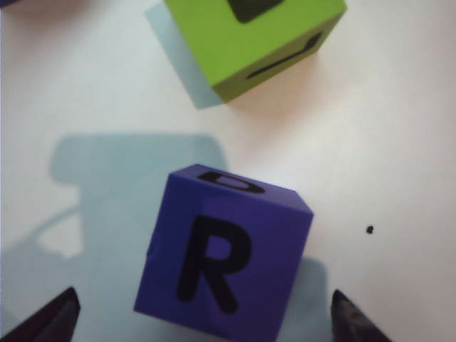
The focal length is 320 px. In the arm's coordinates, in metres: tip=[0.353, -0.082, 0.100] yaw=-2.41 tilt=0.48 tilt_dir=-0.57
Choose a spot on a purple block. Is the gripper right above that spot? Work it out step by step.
Purple block: at (224, 252)
Going straight down, the gripper lands at: (215, 276)
Error right in the image ≈ 0.003 m
Error up in the image ≈ 0.009 m
Image right, in the arm's axes = (cos(yaw), sin(yaw)) = (cos(-2.41), sin(-2.41)) = (-0.744, -0.668)
Image up, in the arm's axes = (-sin(yaw), cos(yaw)) = (0.668, -0.744)
Move = error right × image right + error up × image up = 0.003 × (-0.744, -0.668) + 0.009 × (0.668, -0.744) = (0.004, -0.009) m
New position = tip + move = (0.353, -0.082) + (0.004, -0.009) = (0.357, -0.091) m
Length of the move = √(0.004² + (-0.009)²) = 0.010 m
Lined up (within 0.02 m)? 0.010 < 0.02, so yes
